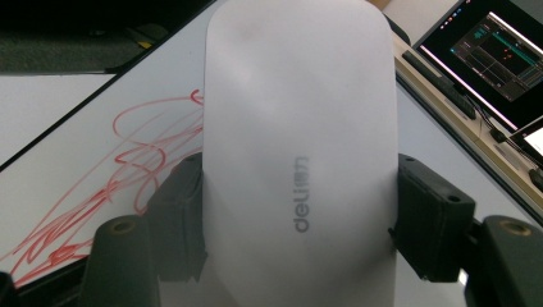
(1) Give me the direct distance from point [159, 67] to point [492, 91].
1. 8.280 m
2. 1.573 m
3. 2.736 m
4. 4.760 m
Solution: 2
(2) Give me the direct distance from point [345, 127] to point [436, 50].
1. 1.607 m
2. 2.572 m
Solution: 1
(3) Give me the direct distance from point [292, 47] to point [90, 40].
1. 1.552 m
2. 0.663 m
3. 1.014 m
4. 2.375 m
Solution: 1
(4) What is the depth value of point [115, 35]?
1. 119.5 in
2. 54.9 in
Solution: 2
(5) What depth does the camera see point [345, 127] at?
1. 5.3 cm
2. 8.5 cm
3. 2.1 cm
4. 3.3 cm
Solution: 2
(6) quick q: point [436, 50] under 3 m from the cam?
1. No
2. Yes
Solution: 2
